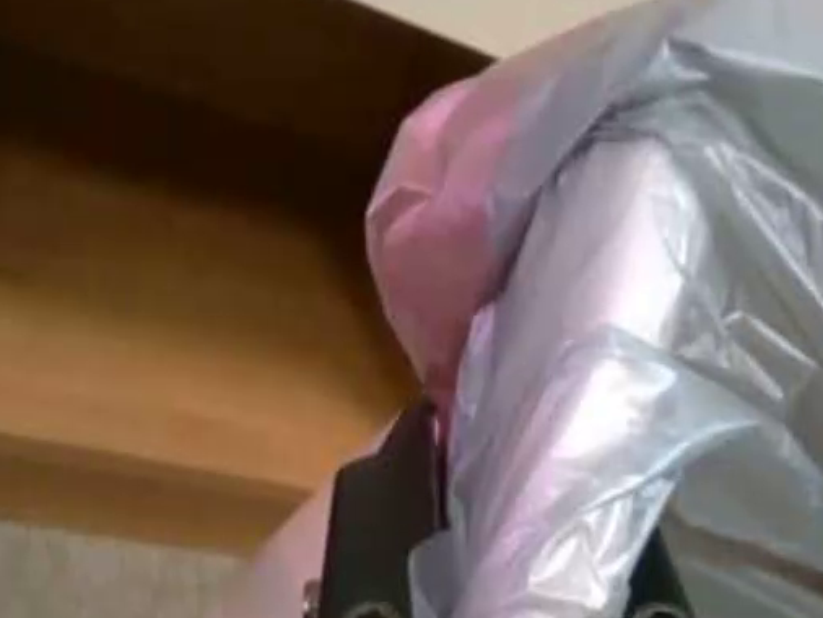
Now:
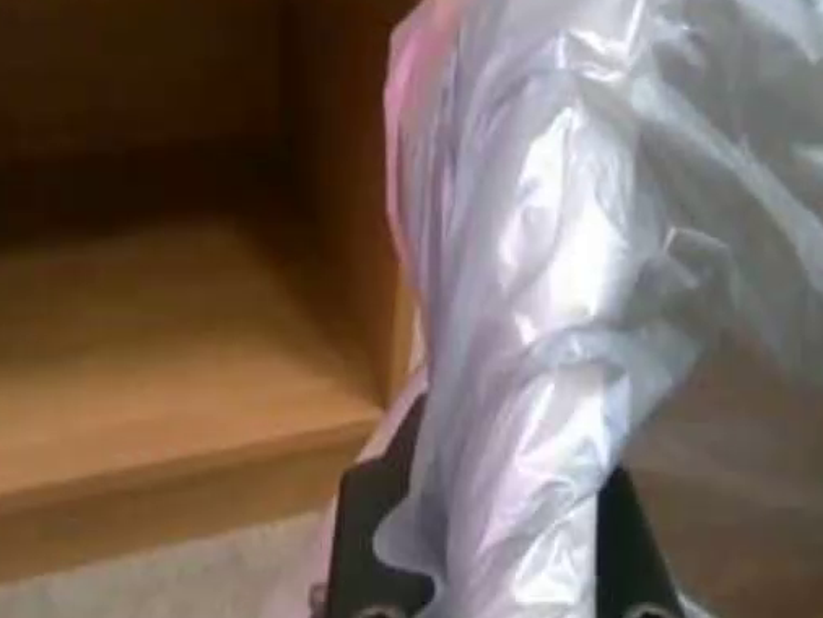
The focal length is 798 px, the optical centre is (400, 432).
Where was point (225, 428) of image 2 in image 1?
[285, 459]
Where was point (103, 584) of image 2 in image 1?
[121, 566]
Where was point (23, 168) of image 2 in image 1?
[118, 91]
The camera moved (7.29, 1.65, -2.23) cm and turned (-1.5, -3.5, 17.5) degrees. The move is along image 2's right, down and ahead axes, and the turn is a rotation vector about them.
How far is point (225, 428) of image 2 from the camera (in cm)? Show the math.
Match in image 1: (285, 459)
Lens distortion: small
With the camera's turn undone = (285, 459) rotated by (1.5, 3.5, -17.5) degrees = (344, 464)
Disparity in x = 344 − 225 = 119 px
Pixels from centre = 344 − 400 = -56 px
Depth = (focal length × move right − pixels from centre × move ahead) / disparity = (798 × 7.29 − (-56) × (-2.23)) / 119 = (5817.42 − 124.88) / 119 = 5692.54 / 119 = 47.8 cm
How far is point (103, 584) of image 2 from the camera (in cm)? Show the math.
Match in image 1: (121, 566)
Lens distortion: small, but non-square pixels can throw off triangulation
Depth ≈ 48.9 cm
